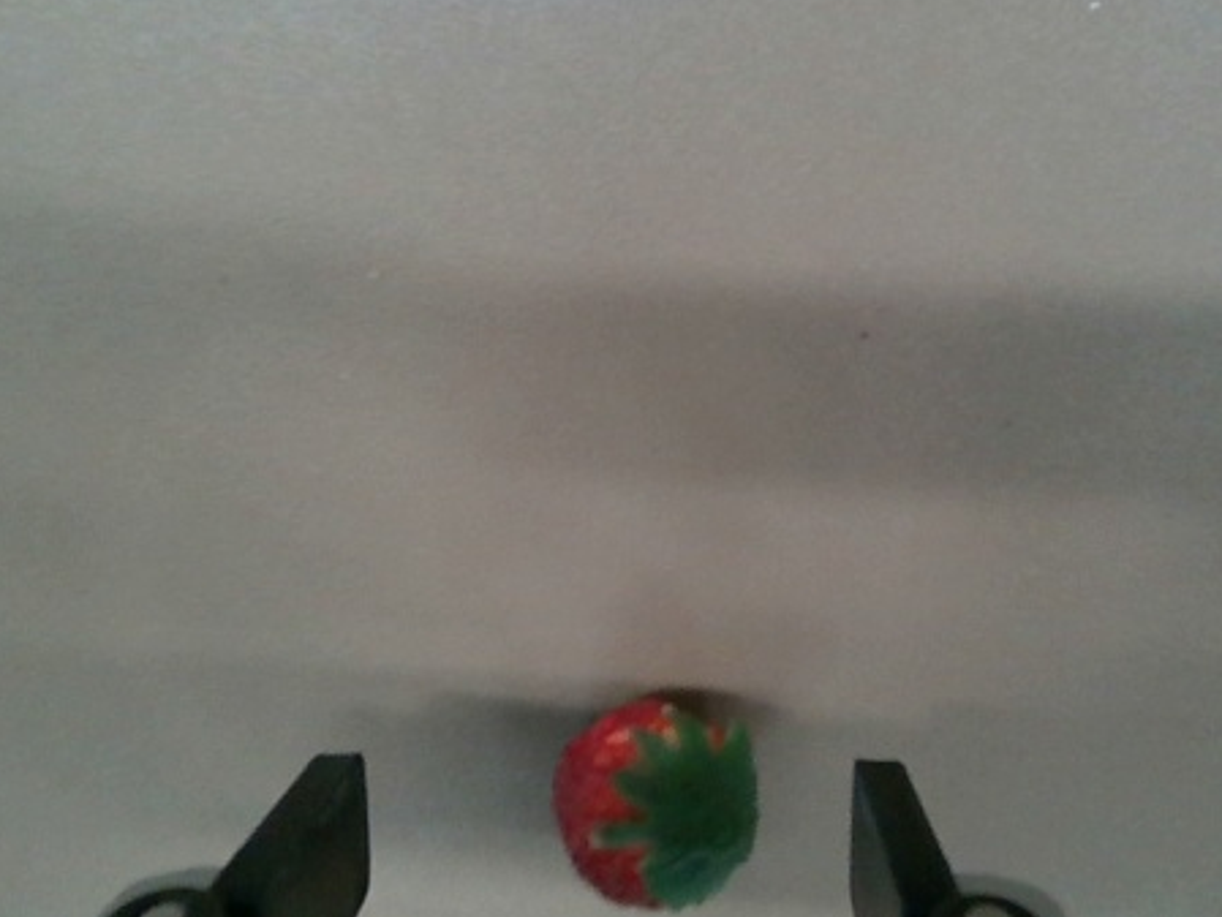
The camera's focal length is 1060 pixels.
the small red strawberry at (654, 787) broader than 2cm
yes
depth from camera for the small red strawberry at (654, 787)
159mm
